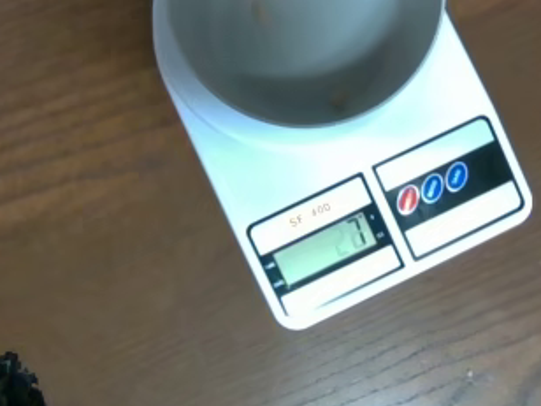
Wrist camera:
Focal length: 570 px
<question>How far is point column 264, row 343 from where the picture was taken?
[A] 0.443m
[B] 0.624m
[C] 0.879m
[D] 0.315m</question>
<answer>D</answer>
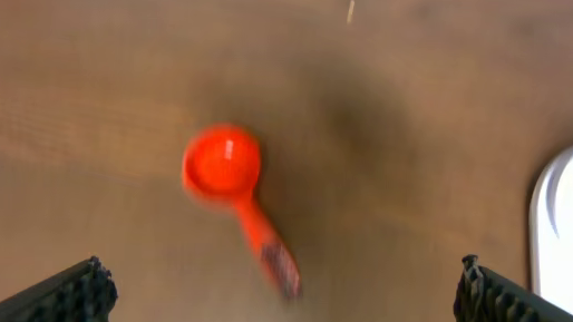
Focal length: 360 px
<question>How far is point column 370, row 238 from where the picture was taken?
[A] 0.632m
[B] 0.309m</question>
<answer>B</answer>
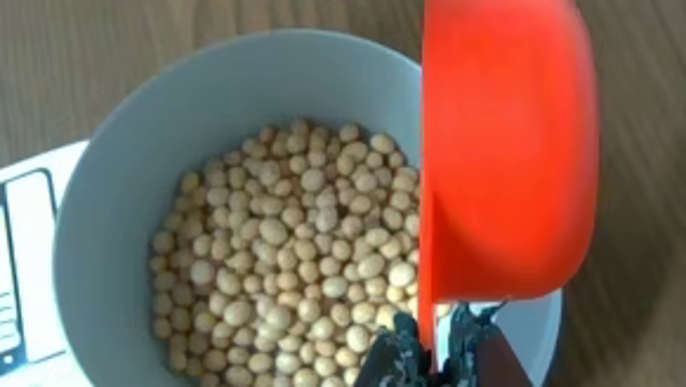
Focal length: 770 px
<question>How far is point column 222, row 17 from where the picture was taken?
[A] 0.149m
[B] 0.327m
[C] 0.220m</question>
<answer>B</answer>
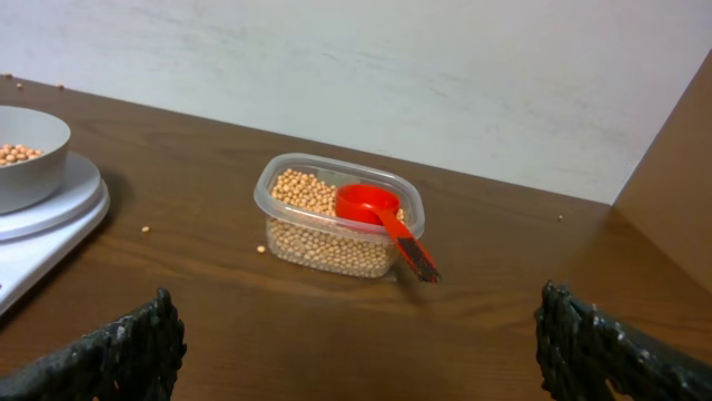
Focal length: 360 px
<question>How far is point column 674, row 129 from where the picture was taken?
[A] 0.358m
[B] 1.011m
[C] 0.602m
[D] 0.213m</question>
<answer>C</answer>
